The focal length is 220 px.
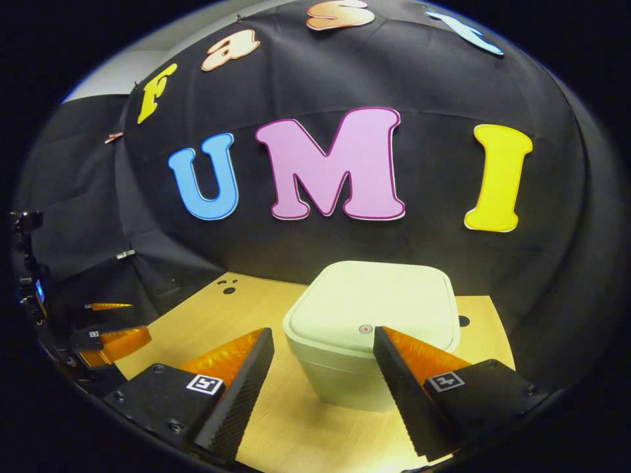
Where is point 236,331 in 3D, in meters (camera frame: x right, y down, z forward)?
(-0.234, 0.315, 0.533)

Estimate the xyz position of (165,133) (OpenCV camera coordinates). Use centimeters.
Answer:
(-53.6, -42.6, 51.8)

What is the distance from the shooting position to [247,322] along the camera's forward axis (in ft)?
1.885

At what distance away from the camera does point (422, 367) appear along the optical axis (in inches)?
3.05

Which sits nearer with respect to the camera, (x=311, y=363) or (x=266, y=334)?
(x=266, y=334)

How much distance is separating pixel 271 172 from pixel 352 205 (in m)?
0.224

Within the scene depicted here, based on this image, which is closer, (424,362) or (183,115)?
(424,362)

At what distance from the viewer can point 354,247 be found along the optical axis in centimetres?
53.7

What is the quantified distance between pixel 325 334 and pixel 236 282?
2.316 ft

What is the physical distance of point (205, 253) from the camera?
80.3 cm

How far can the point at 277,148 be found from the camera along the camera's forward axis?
46.1 cm

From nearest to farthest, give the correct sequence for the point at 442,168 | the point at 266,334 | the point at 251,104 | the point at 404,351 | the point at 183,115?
the point at 404,351, the point at 266,334, the point at 442,168, the point at 251,104, the point at 183,115

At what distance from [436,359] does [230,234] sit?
703 mm

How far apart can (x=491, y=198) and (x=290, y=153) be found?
0.465m

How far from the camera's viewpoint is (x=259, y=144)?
0.474 meters

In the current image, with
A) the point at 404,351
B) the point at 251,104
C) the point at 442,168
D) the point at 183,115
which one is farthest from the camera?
the point at 183,115

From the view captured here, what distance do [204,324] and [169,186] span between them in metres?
0.572

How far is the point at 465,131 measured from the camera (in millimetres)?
287

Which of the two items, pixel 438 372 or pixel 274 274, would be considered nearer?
pixel 438 372

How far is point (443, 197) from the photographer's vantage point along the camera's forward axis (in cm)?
38.0

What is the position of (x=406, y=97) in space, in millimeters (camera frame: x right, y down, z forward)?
(179, -320, 304)

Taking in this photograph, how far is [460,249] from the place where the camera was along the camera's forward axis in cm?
42.0

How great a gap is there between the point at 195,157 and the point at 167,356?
0.690 m
